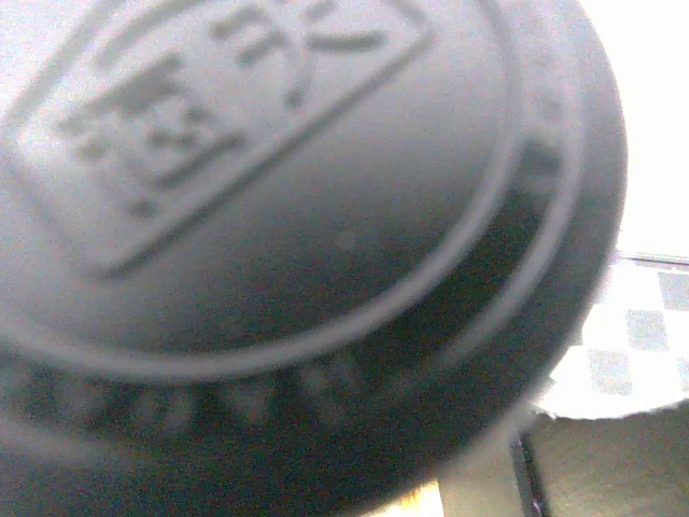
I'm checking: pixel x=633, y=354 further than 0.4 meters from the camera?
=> no
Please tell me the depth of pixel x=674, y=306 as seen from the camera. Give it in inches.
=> around 13.4 inches
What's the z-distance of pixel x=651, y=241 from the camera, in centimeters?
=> around 36.2 centimeters
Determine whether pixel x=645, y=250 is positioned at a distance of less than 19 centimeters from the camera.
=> no
